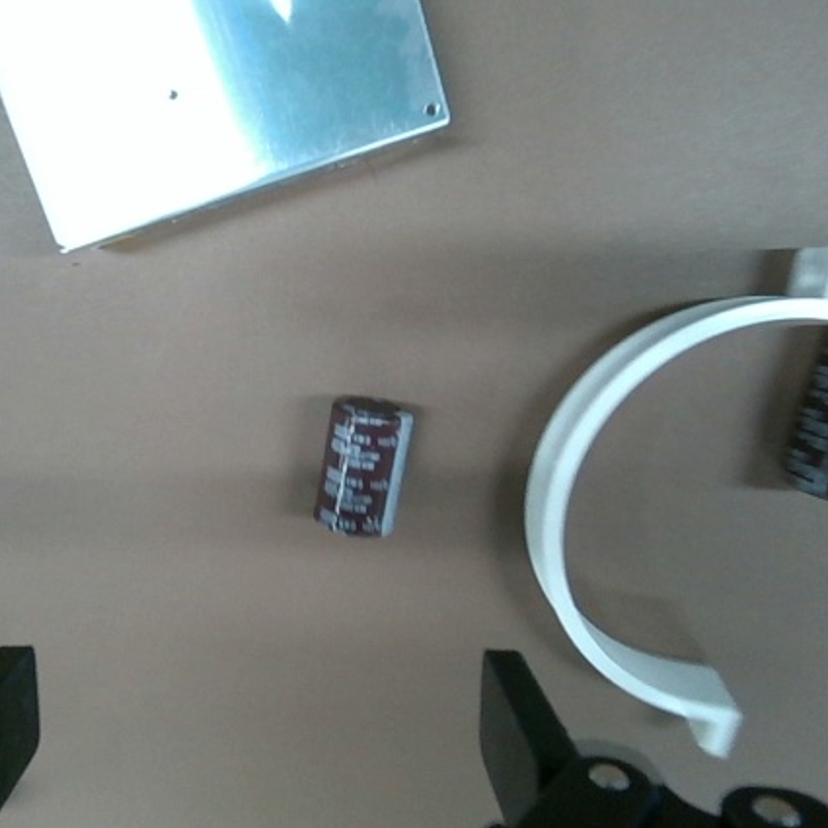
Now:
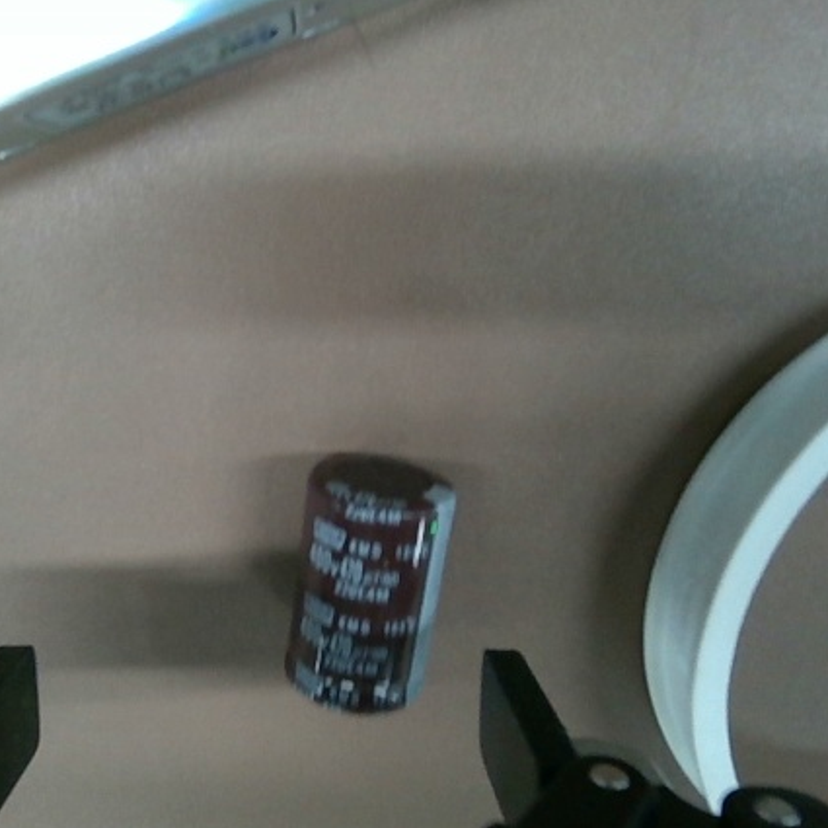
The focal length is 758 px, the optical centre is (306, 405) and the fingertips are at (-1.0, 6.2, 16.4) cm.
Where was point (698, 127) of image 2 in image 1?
[553, 221]
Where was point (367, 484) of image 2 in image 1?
[364, 406]
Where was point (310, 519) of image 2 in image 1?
[332, 425]
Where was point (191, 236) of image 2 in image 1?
[272, 269]
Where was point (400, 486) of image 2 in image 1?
[382, 408]
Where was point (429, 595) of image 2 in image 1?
[396, 469]
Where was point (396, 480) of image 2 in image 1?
[380, 406]
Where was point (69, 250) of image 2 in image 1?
[203, 274]
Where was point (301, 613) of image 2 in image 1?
[325, 479]
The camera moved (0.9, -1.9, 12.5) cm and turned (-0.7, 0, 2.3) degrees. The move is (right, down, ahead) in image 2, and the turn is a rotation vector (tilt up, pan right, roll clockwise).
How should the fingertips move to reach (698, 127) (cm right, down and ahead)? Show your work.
Match in image 1: (553, 221)
Lens distortion: small
With the camera's turn undone = (553, 221) rotated by (0.7, 0, -2.3) degrees = (546, 201)
Parallax in x = 546 − 698 = -152 px
Pixels from centre = 546 − 306 = 240 px
Depth = (focal length × move right − pixels from centre × move ahead) ÷ parallax = (758 × 0.9 − 240 × 12.5) ÷ (-152) = (682.2 − 3000) ÷ (-152) = -2317.8 ÷ (-152) = 15.2 cm
Right of the camera = (x − centre x) × depth ÷ focal length = (698 − 306) × 15.2 ÷ 758 = 7.9 cm
Down from the camera = (y − centre y) × depth ÷ focal length = (127 − 405) × 15.2 ÷ 758 = -5.6 cm
Offset = (right, down, depth) − fingertips = (7.9, -5.6, 15.2) − (-1.0, 6.2, 16.4) = (8.9, -11.8, -1.2) cm
Is that point where the fingertips would close? no
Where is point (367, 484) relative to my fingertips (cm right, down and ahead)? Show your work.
Match in image 1: (364, 406)
Lens distortion: small
With the camera's turn undone = (364, 406) rotated by (0.7, 0, -2.3) degrees = (364, 394)
Parallax in y = 394 − 484 = -90 px
Pixels from centre = 394 − 405 = -11 px
Depth = (focal length × move down − pixels from centre × move ahead) ÷ parallax = (758 × (-1.9) − (-11) × 12.5) ÷ (-90) = (-1440.2 − (-137.5)) ÷ (-90) = -1302.7 ÷ (-90) = 14.5 cm
Right of the camera = (x − centre x) × depth ÷ focal length = (367 − 306) × 14.5 ÷ 758 = 1.2 cm
Down from the camera = (y − centre y) × depth ÷ focal length = (484 − 405) × 14.5 ÷ 758 = 1.5 cm
Offset = (right, down, depth) − fingertips = (1.2, 1.5, 14.5) − (-1.0, 6.2, 16.4) = (2.2, -4.7, -1.9) cm
Is that point where the fingertips would close? no
